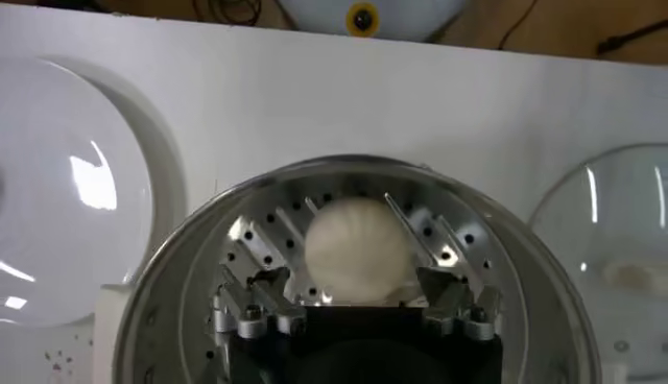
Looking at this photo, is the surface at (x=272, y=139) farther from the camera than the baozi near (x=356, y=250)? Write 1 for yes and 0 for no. 1
